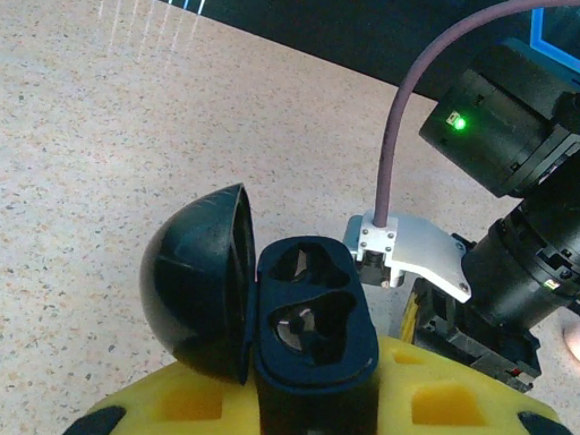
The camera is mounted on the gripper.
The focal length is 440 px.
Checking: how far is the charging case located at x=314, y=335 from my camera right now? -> 7.7 cm
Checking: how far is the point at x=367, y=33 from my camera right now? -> 61.7 cm
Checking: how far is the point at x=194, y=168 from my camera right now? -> 37.9 cm
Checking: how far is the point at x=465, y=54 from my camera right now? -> 66.5 cm
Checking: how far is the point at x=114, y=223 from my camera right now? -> 31.1 cm
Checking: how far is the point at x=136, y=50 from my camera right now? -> 45.2 cm
